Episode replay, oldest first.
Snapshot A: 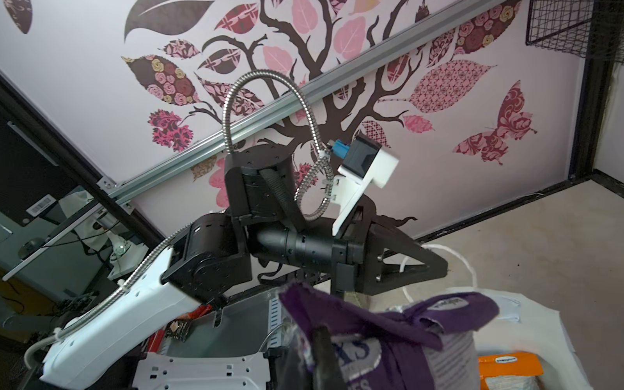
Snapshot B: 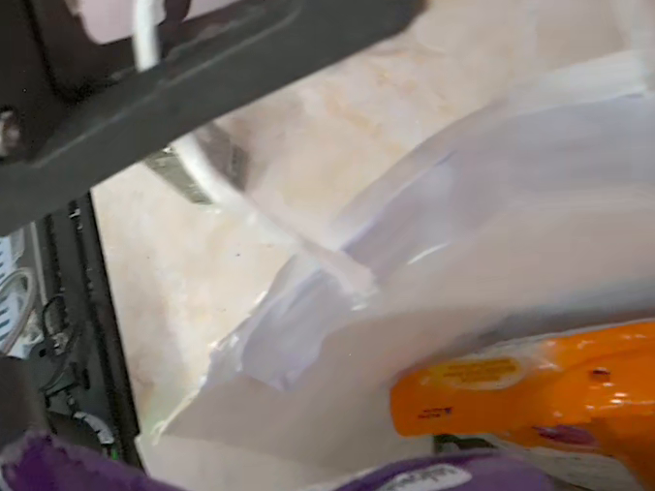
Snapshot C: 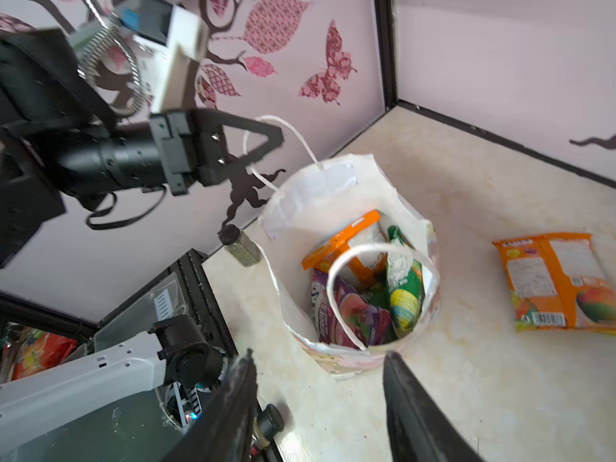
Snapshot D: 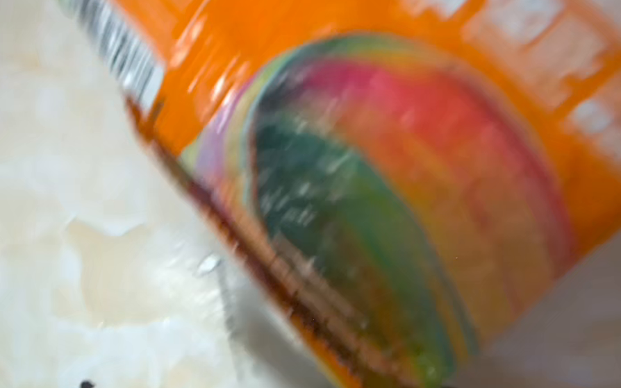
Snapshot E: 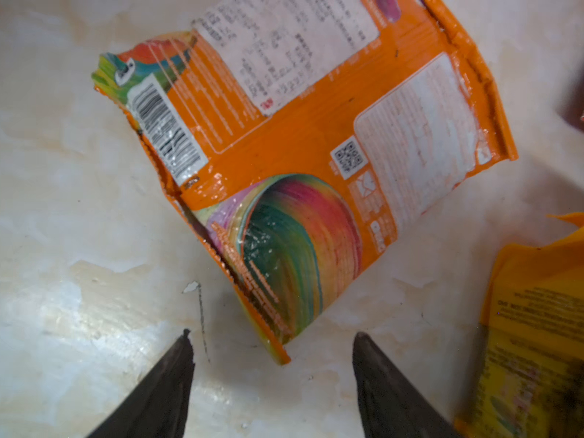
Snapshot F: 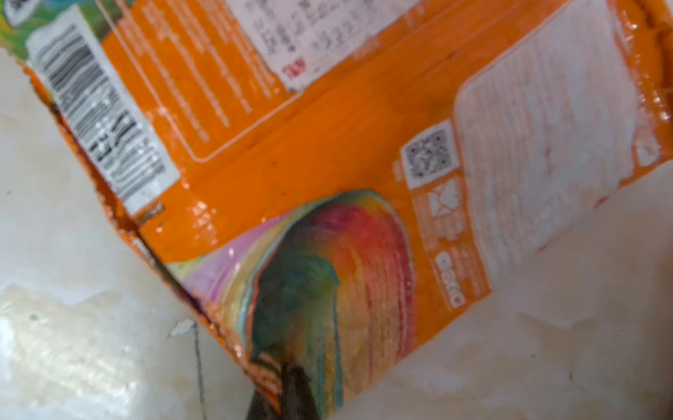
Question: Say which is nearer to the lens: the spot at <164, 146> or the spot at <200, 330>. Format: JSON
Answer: {"answer": "spot at <164, 146>"}

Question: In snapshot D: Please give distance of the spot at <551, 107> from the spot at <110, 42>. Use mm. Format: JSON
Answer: {"answer_mm": 78}

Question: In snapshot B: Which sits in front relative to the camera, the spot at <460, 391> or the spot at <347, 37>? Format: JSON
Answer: {"answer": "spot at <347, 37>"}

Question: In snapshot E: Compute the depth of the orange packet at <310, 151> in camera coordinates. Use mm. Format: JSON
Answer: {"answer_mm": 86}

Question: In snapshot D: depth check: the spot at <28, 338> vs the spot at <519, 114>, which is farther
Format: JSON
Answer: {"answer": "spot at <28, 338>"}

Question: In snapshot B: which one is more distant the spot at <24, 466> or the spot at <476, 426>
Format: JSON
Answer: {"answer": "spot at <476, 426>"}

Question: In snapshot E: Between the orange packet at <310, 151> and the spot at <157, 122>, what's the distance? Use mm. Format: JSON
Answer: {"answer_mm": 53}

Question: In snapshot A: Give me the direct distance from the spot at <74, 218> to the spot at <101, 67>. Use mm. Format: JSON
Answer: {"answer_mm": 463}

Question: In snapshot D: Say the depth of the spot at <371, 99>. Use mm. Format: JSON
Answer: {"answer_mm": 76}

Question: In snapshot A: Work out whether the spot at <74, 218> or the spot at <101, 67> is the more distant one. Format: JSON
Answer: {"answer": "spot at <74, 218>"}

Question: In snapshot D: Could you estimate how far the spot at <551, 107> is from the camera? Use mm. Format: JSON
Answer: {"answer_mm": 71}

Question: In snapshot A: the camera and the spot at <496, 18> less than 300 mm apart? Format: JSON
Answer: {"answer": false}

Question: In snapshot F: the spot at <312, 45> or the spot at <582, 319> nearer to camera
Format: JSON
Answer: {"answer": "spot at <312, 45>"}

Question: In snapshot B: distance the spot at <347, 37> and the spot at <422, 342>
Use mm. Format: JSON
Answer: {"answer_mm": 168}

